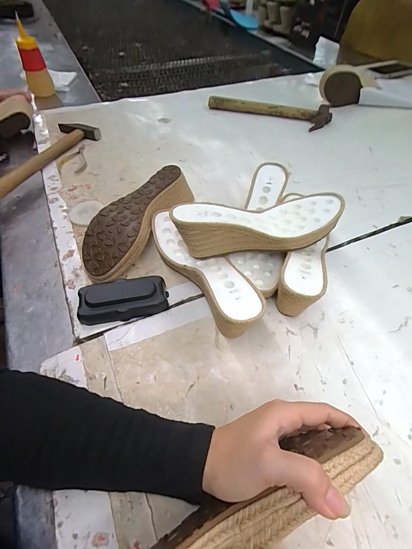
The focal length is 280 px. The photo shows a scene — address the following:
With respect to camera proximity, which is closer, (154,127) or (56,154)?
(56,154)

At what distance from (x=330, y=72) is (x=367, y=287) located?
0.547 meters

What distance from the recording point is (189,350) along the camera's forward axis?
0.332 meters

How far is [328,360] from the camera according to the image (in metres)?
0.329

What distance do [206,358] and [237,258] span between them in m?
0.141

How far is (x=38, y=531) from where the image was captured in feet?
0.794

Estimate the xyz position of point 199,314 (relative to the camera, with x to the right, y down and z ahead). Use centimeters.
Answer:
(-0.8, 5.1, 36.1)

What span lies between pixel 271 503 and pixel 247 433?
0.042 meters

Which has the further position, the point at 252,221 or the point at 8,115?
the point at 8,115

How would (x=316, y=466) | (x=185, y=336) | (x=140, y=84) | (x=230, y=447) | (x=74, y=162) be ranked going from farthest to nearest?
(x=140, y=84) → (x=74, y=162) → (x=185, y=336) → (x=230, y=447) → (x=316, y=466)

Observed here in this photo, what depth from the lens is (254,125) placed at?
0.662 m

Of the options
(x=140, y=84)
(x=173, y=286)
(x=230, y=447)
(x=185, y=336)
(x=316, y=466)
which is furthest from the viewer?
(x=140, y=84)

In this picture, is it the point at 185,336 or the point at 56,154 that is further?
the point at 56,154

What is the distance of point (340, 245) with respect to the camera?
445mm

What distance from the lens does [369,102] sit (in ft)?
2.467

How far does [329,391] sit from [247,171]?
0.412m

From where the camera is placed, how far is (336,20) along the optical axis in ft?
3.743

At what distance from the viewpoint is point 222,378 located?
31.3cm

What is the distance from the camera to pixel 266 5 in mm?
1226

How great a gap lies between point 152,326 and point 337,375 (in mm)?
222

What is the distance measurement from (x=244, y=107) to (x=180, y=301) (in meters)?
0.571

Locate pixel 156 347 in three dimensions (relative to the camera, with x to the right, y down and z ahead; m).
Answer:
(-0.058, 0.086, 0.331)

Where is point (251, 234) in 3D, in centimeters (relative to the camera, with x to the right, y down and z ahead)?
(5.6, -4.9, 34.9)
